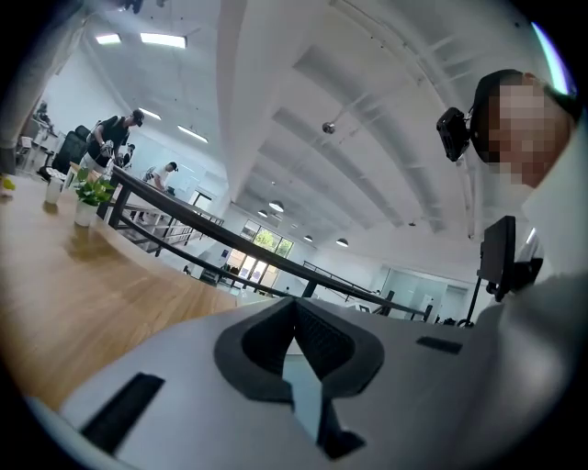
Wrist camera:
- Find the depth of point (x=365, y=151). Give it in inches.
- 111.1 inches
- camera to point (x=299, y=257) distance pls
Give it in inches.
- 348.5 inches
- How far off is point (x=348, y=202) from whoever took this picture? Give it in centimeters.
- 523.9 centimeters
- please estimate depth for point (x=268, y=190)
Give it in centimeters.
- 626.8 centimeters
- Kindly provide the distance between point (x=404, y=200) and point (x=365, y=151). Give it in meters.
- 2.074 meters
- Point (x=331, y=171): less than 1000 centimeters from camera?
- Yes
